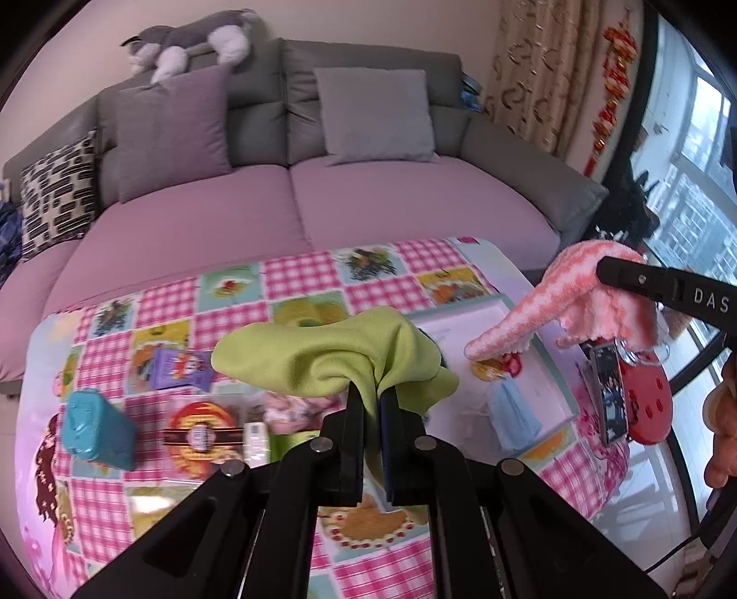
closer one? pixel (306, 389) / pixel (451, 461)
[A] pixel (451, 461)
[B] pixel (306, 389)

A

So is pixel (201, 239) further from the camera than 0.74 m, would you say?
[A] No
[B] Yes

A

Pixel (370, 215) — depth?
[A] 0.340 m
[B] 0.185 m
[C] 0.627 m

C

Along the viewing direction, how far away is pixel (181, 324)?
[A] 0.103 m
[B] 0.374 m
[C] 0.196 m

B

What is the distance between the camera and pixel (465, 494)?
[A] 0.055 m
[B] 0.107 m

A

